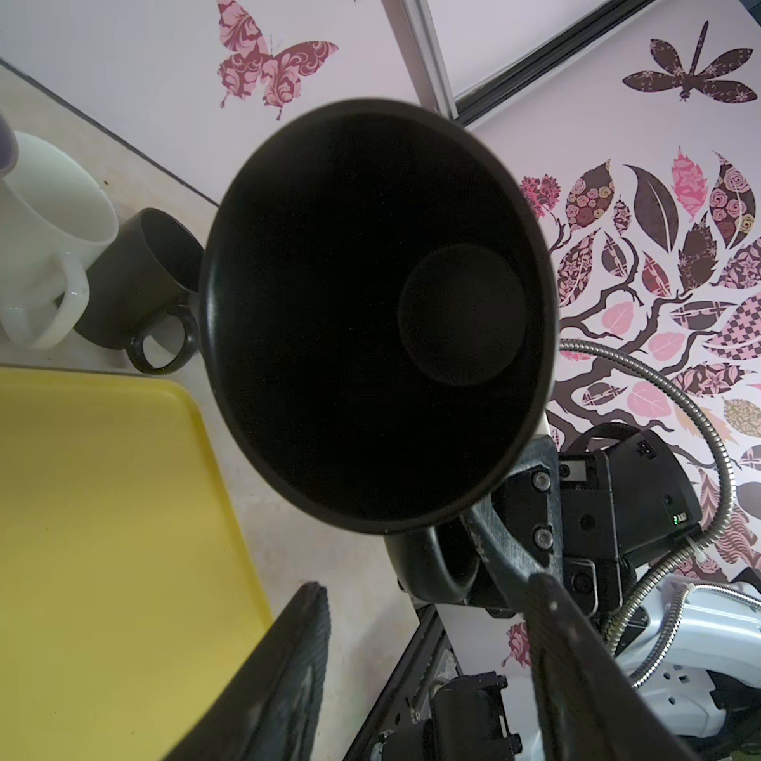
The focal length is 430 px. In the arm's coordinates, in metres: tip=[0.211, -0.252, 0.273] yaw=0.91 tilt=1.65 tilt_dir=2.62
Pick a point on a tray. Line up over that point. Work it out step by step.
Tray: pixel (6, 527)
Going straight down, the gripper lands: left of the image
Error right in the image ≈ -0.055 m (as if seen from straight overhead; perspective puts the point's pixel right of the landing spot)
Error up in the image ≈ 0.142 m
Image right, in the arm's axes = (cos(yaw), sin(yaw)) = (cos(0.91), sin(0.91)) = (0.614, 0.790)
Image up, in the arm's axes = (-sin(yaw), cos(yaw)) = (-0.790, 0.614)
Move = error right × image right + error up × image up = -0.055 × (0.614, 0.790) + 0.142 × (-0.790, 0.614) = (-0.146, 0.044) m
Goal = tip + move = (0.211, -0.252) + (-0.146, 0.044) = (0.065, -0.208) m
Distance to move = √((-0.146)² + 0.044²) = 0.152 m
Lined up already (within 0.02 m)? 0.152 ≥ 0.02, so no
